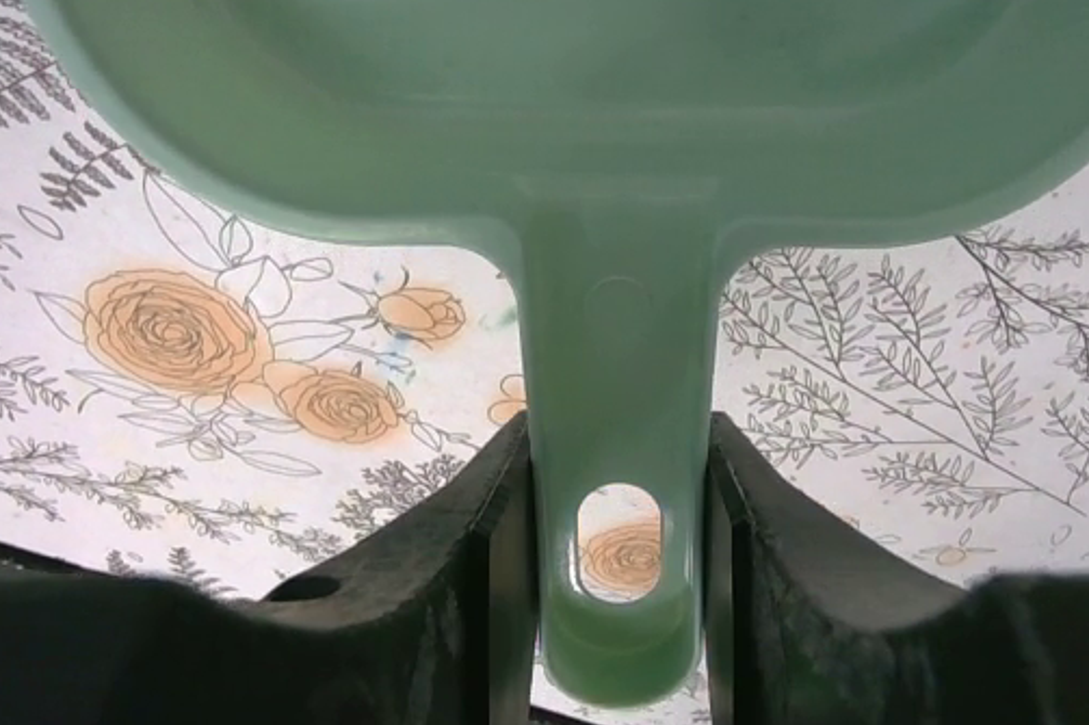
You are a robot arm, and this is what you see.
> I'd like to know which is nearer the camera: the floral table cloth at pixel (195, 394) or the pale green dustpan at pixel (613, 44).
the pale green dustpan
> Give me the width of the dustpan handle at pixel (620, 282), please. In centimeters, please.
around 2.5 cm
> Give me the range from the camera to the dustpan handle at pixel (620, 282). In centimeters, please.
around 11.1 cm
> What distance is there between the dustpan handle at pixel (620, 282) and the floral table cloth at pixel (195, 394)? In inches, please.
around 5.6 in
